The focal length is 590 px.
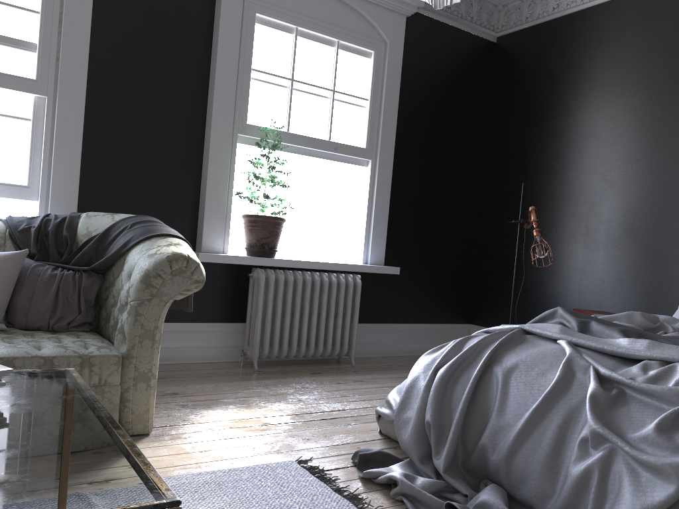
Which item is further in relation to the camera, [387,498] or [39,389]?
[387,498]

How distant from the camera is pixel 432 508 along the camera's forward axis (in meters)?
2.36

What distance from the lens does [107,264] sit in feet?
10.9

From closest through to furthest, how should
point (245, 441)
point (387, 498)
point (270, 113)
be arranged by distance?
point (387, 498), point (245, 441), point (270, 113)

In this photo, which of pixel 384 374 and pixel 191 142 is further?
pixel 384 374

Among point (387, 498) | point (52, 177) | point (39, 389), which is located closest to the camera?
point (39, 389)

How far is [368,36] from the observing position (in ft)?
17.9

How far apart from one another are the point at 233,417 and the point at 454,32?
4679 millimetres

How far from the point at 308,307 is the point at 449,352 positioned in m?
2.13

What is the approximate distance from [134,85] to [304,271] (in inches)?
77.9

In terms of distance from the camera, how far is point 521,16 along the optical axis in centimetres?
616

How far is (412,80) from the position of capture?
19.3ft

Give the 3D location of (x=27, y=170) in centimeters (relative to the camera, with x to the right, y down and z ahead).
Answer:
(-216, -66, 406)

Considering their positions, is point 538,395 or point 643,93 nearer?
point 538,395

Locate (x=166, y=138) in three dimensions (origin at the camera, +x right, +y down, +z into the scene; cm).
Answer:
(-135, -100, 460)

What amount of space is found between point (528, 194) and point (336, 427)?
12.0 ft

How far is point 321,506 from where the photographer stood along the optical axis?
2343 mm

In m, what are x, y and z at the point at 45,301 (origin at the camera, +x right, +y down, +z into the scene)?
(-1.60, 0.19, 3.20)

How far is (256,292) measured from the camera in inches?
189

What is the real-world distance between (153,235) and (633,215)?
13.2 ft

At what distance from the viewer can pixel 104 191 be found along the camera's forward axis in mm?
4380

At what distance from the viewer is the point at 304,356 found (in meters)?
5.09

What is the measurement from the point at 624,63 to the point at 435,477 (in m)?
4.33
